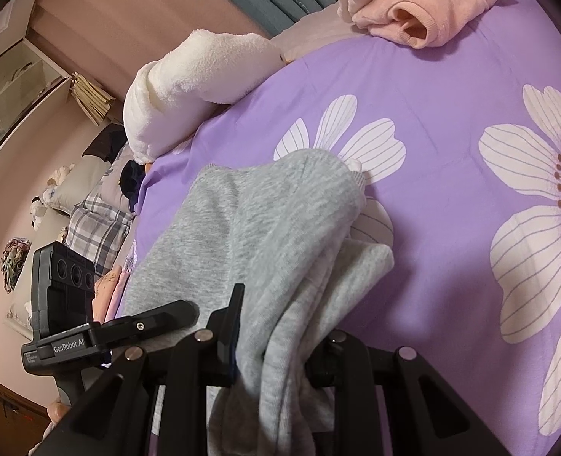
Please report the distance between the lens and the spot at (352, 320). Give it in mm.
=> 136 mm.
Is the spot at (314, 74) further away from the camera than the spot at (112, 316)? Yes or no?
=> No.
What depth would a depth sensor at the camera report for the spot at (232, 151), in mm?
=> 383 mm.
Give me the depth of the spot at (186, 179). Give it in mm.
=> 490 mm.
I want to know how far the spot at (200, 334) is from the camera. Give it in mm.
=> 81 mm.
What distance separates the spot at (142, 71) from the camera, in mm?
=> 344 mm.
